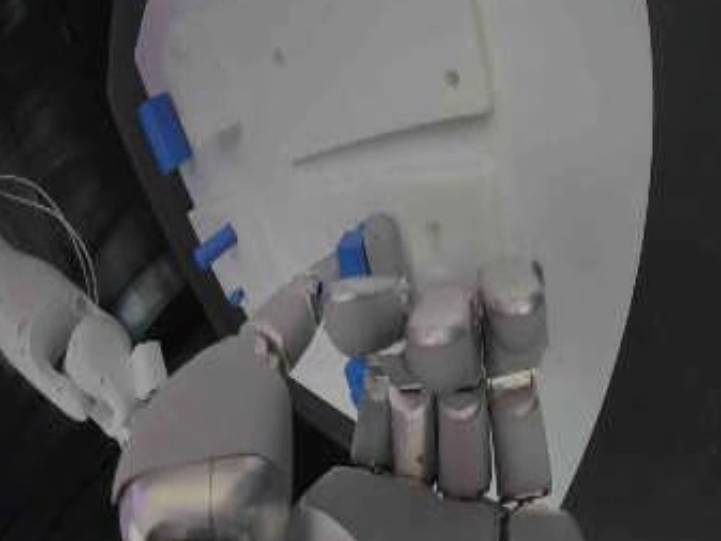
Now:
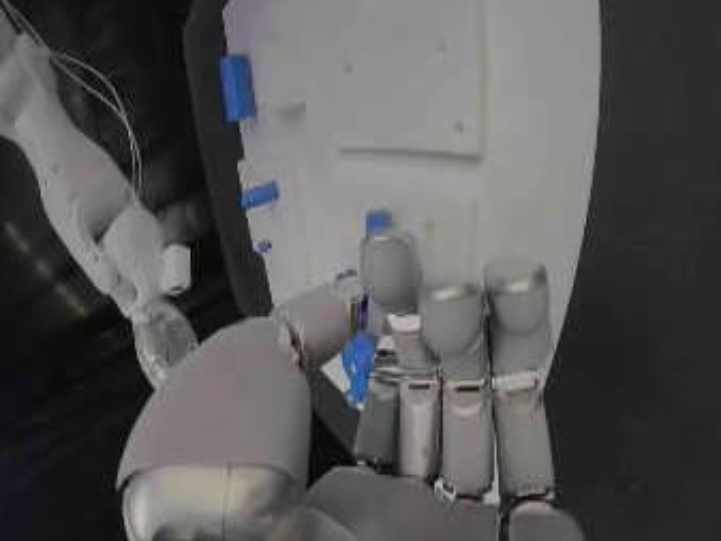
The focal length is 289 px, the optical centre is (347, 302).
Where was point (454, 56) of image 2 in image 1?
out of view
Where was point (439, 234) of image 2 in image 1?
[448, 234]
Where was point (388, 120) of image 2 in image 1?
[346, 104]
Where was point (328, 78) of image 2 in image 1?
[258, 79]
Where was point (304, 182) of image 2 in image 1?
[262, 214]
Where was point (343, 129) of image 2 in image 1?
[291, 136]
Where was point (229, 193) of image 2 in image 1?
[191, 246]
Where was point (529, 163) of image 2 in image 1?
[560, 105]
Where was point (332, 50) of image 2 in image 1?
[256, 42]
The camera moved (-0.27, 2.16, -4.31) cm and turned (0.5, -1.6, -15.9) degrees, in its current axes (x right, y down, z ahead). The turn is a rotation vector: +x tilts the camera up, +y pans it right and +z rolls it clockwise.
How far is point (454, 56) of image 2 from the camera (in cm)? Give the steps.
Match in image 1: out of view, so can't triangulate
Depth by eye ≈ 11.0 cm
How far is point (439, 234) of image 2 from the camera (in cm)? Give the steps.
Match in image 1: (448, 234)
Lens distortion: too large to triangulate
Depth by eye ≈ 15.2 cm
